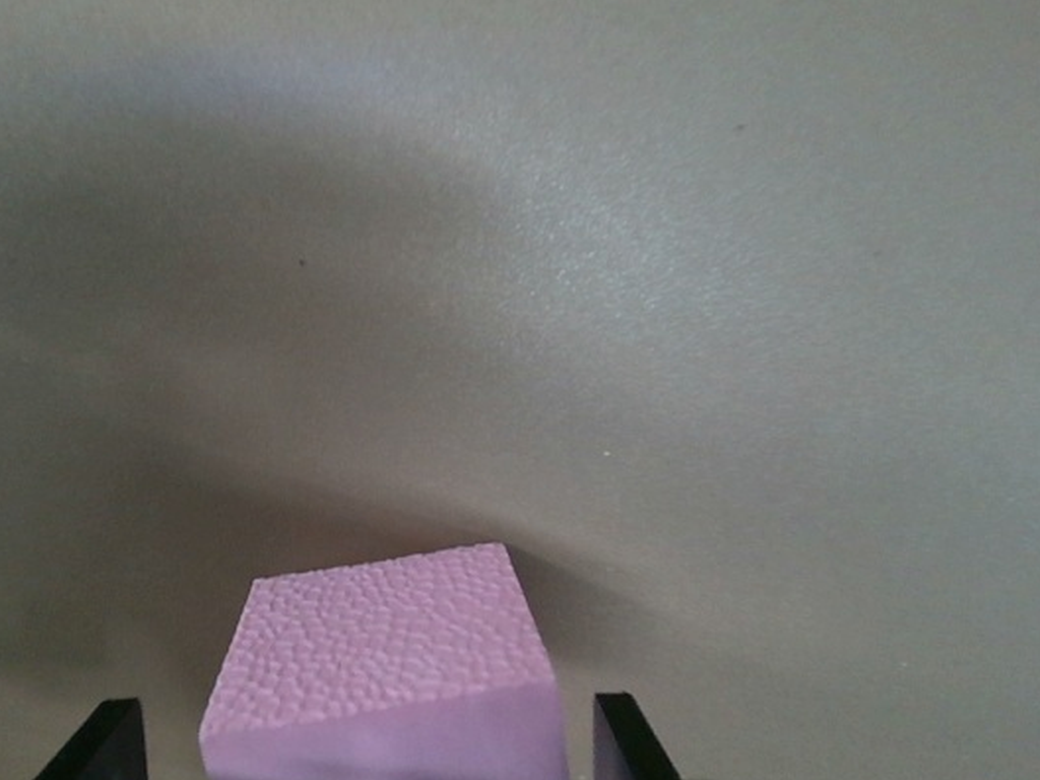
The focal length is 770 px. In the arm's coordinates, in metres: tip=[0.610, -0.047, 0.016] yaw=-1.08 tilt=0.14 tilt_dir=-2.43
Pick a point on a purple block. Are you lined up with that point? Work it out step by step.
Purple block: pixel (385, 755)
Going straight down, the gripper lands at: (372, 705)
Error right in the picture ≈ 0.003 m
Error up in the picture ≈ 0.016 m, ignoring height (the point only appears below the landing spot because of the viewpoint)
Picture right, in the arm's axes = (cos(yaw), sin(yaw)) = (cos(-1.08), sin(-1.08)) = (0.471, -0.882)
Picture up, in the arm's axes = (-sin(yaw), cos(yaw)) = (0.882, 0.471)
Move = error right * picture right + error up * picture up = 0.003 * (0.471, -0.882) + 0.016 * (0.882, 0.471) = (0.016, 0.005) m
Target = tip + move = (0.610, -0.047) + (0.016, 0.005) = (0.626, -0.042) m
Length of the move = sqrt(0.016^2 + 0.005^2) = 0.017 m
Lined up (within 0.02 m)? 0.017 < 0.02, so yes
